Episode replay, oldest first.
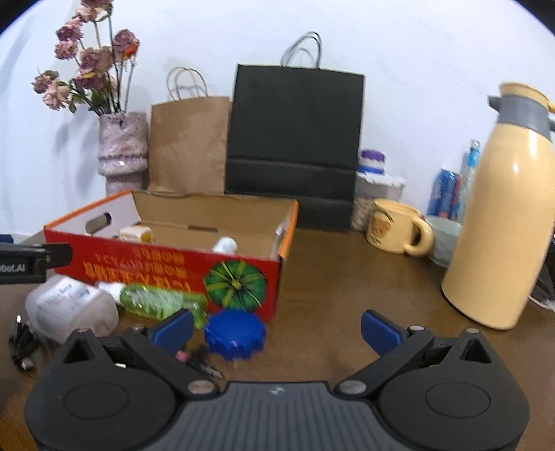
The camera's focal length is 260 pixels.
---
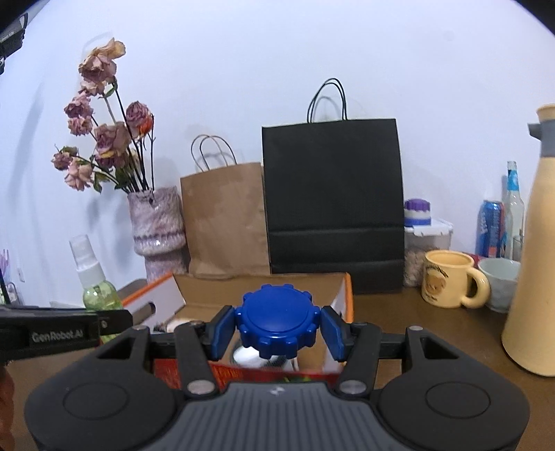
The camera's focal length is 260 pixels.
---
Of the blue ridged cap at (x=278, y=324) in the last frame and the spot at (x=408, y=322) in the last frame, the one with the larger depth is the spot at (x=408, y=322) in the last frame.
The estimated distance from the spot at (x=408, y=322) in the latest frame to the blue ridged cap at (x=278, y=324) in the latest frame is 0.311 m.
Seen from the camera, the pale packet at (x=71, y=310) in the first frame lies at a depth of 0.160 m.
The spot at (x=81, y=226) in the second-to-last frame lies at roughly 0.315 m from the camera.
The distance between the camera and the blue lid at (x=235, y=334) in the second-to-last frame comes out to 0.203 m.
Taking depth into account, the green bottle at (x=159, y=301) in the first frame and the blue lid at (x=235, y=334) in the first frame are 0.078 m apart.
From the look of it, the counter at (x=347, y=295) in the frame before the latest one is 0.305 m from the camera.
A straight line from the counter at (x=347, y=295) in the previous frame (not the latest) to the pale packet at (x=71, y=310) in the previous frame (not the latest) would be 0.295 m long.
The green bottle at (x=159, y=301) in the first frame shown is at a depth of 0.217 m.
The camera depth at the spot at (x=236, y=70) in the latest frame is 0.509 m.
